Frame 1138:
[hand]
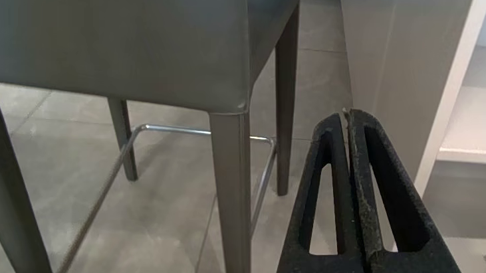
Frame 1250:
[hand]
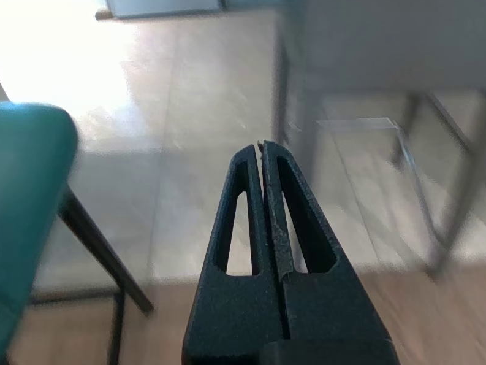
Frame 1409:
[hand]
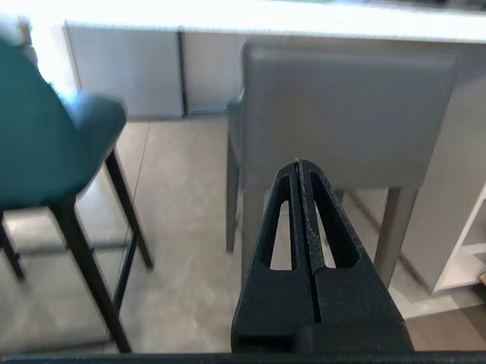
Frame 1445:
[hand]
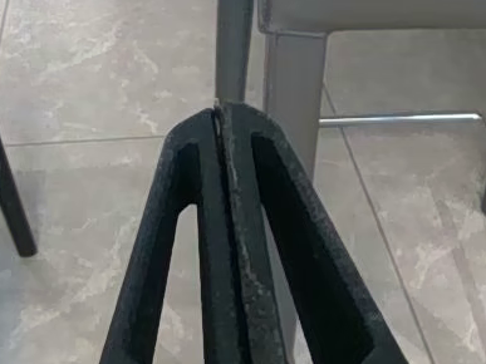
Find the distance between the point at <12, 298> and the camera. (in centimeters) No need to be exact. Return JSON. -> {"answer_cm": 111}
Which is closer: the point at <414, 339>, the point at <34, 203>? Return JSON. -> {"answer": "point at <414, 339>"}
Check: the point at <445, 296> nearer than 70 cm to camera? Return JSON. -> {"answer": false}
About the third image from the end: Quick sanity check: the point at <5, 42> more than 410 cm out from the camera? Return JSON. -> {"answer": false}
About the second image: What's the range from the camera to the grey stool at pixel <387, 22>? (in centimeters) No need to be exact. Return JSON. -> {"answer_cm": 59}
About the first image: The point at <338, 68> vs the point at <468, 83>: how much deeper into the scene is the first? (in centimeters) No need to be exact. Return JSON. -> {"answer_cm": 103}
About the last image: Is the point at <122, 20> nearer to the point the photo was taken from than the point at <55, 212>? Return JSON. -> {"answer": false}
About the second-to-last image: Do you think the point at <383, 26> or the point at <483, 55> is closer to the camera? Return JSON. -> {"answer": "point at <383, 26>"}
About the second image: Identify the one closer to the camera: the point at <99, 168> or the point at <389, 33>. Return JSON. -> {"answer": "point at <389, 33>"}
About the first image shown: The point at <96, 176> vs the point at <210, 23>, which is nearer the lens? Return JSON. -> {"answer": "point at <210, 23>"}
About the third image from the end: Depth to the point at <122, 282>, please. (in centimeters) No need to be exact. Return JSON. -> {"answer_cm": 84}
